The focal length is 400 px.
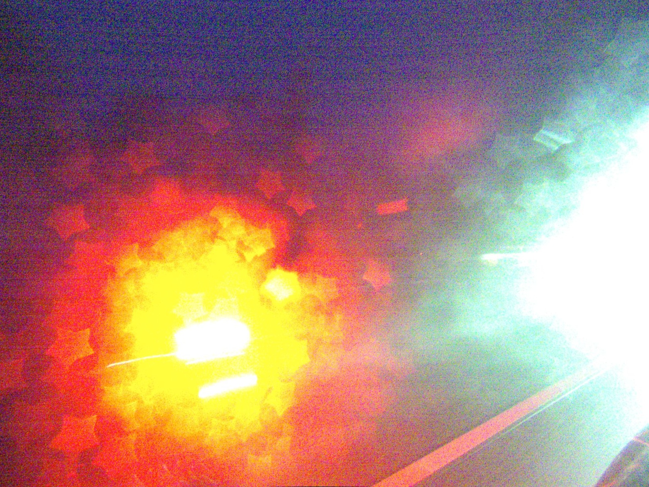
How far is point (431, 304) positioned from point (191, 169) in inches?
995

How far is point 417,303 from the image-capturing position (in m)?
9.50

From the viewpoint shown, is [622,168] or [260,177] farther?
[622,168]

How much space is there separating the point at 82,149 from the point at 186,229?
943 inches

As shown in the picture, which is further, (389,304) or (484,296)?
(484,296)

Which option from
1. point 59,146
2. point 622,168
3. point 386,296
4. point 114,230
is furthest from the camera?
point 622,168

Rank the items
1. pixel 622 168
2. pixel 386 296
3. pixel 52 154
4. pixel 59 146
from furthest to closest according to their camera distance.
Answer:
pixel 622 168, pixel 59 146, pixel 52 154, pixel 386 296

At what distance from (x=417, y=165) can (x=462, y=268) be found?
20635mm

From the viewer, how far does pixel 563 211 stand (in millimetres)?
44158

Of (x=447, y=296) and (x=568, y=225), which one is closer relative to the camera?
(x=447, y=296)

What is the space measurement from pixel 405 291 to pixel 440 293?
0.98 meters

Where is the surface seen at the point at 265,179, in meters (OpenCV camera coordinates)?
(-4.72, -4.82, 31.78)

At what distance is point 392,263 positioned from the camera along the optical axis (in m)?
28.7

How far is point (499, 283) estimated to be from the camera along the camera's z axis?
45.4 ft

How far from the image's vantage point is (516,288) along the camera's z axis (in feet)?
41.9

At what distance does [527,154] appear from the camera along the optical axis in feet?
155

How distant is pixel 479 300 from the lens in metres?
9.96

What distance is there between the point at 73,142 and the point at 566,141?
4829 cm

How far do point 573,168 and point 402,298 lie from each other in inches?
1776

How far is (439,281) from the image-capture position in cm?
1458

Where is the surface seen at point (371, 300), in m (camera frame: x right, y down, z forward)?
(1.15, 1.35, 9.96)

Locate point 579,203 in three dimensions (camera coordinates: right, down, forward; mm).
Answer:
(29716, -4409, 47139)

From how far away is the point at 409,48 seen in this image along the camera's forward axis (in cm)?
116
